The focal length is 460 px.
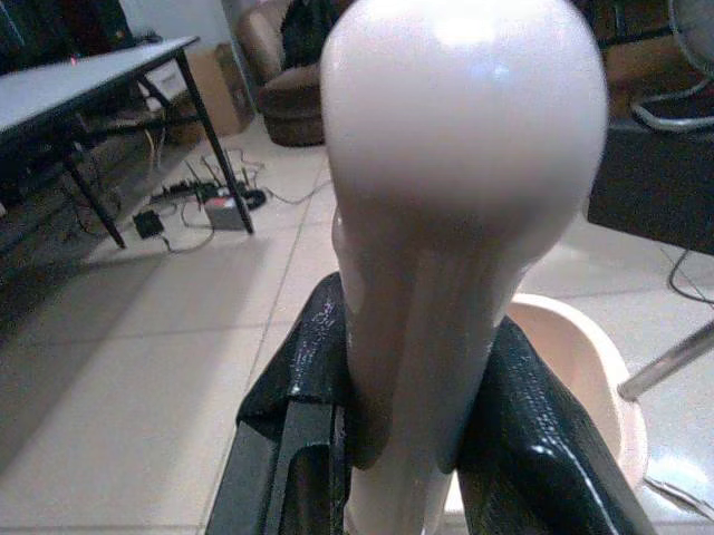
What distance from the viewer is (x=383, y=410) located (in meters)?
0.063

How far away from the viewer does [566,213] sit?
64 millimetres

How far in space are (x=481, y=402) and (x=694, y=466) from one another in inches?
36.02

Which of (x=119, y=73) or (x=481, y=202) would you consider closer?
(x=481, y=202)

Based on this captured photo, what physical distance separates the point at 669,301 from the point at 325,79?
3.826 feet

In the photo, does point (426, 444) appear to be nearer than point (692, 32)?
Yes

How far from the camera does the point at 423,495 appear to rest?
0.086 meters

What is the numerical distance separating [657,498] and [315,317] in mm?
874

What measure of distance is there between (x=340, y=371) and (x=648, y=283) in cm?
120.2

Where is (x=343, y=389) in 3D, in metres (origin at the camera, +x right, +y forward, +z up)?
(-0.003, 0.064, -0.017)

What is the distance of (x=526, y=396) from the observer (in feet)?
0.199

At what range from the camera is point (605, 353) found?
0.543m

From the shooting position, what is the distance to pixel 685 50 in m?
0.967

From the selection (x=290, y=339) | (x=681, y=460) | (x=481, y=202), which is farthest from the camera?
(x=681, y=460)

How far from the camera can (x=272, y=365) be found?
7.2cm

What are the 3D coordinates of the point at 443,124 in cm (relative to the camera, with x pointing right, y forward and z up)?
(1.0, 5.5, 1.7)

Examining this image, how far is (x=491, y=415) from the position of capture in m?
0.063
